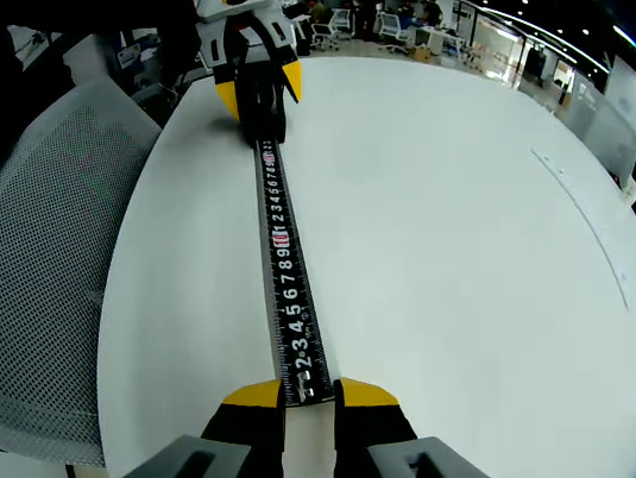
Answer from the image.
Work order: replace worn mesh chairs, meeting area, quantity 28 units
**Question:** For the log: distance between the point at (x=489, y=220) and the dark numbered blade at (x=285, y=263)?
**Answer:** 18.4 cm.

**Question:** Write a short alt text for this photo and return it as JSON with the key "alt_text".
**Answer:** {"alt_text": "Two black and yellow grippers at opposite ends of a numbered black strip on a white table in an office"}

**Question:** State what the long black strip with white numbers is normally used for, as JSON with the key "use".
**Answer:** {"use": "measuring lengths"}

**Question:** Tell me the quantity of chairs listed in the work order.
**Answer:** The work order lists 28 units.

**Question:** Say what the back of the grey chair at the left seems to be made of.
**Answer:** It seems to be made of a woven mesh fabric.

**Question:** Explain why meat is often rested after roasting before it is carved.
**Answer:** Resting lets the juices settle back into the meat, so less runs out when it is carved.

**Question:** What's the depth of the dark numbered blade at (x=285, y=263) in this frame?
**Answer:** 16.0 cm.

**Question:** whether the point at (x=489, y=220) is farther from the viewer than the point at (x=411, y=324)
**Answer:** Yes.

